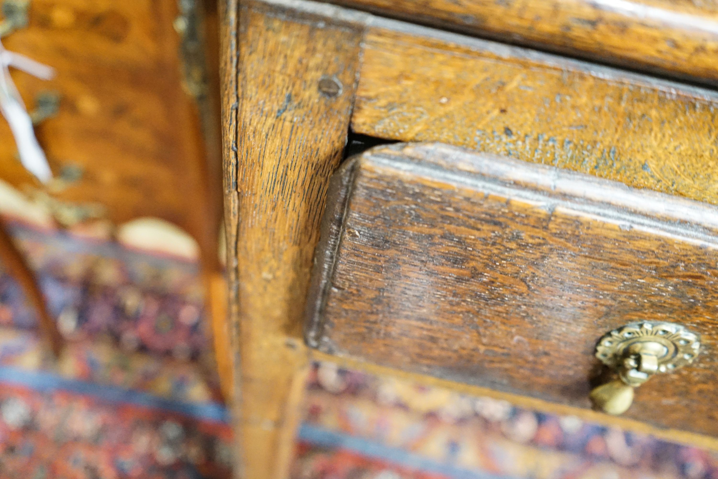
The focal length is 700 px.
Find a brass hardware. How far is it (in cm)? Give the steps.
Location: (640, 358)
Opposite edges: (590, 396), (685, 327)
Span in the image = sqrt((685 - 590)^2 + (396 - 327)^2) = 117 px
True span: about 4.7 cm
Depth = focal length * true span / span in the image = 700 * 4.7 / 117 = 28.1 cm
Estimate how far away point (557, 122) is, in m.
0.241
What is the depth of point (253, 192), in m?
0.270
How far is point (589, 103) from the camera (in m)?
0.235
